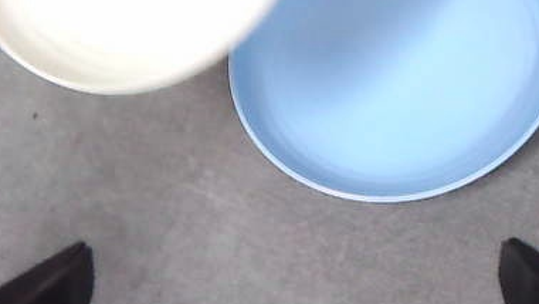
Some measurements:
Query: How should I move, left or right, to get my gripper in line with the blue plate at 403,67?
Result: right
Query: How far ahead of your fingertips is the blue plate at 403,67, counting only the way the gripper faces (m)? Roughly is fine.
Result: 0.27 m
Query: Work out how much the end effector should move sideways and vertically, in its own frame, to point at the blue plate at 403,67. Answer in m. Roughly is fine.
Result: 0.07 m right / 0.05 m down
